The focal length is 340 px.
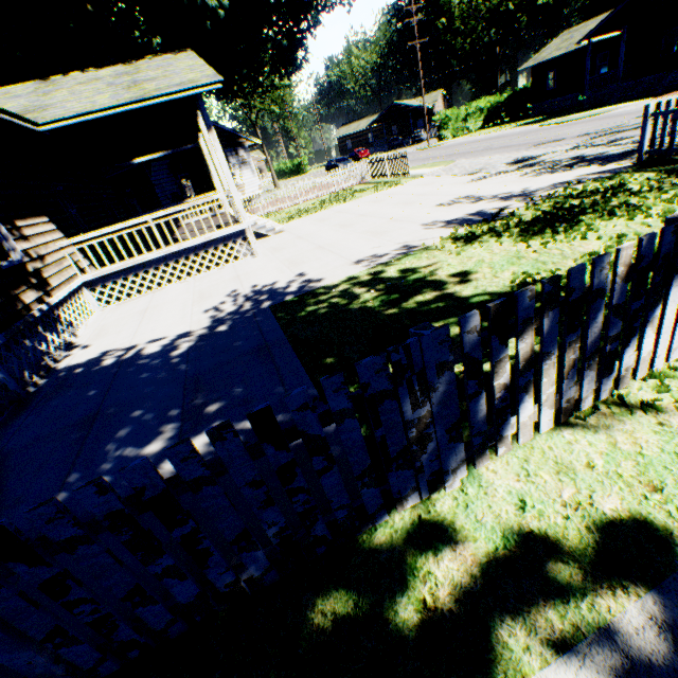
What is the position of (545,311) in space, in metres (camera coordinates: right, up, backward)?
(1.25, 0.16, -2.05)

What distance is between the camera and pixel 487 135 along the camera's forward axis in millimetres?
29109

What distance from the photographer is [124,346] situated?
22.4ft

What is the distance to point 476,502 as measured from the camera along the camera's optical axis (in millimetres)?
2289

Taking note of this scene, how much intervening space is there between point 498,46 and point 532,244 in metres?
82.4

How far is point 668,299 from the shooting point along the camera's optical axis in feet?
8.06

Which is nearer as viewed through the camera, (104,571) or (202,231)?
(104,571)

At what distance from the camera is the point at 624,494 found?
6.88 feet

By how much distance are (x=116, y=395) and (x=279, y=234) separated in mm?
9953

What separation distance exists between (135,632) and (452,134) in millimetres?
45332

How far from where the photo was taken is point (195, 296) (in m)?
8.80

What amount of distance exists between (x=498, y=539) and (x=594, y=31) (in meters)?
37.9

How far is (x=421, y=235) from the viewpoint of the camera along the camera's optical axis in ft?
26.8

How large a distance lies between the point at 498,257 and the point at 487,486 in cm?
451

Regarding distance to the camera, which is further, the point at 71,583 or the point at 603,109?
the point at 603,109

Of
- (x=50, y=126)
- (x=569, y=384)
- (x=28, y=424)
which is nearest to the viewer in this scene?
(x=569, y=384)

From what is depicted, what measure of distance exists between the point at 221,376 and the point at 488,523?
3.70m

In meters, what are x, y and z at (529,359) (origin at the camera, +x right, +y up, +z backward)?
(1.22, -0.13, -2.17)

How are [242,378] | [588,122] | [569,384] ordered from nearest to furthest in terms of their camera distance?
1. [569,384]
2. [242,378]
3. [588,122]

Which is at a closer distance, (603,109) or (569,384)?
(569,384)

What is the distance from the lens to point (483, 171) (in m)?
13.9

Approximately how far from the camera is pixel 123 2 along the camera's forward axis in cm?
1855

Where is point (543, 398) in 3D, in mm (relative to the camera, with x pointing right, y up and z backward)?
(1441, -421, -2383)
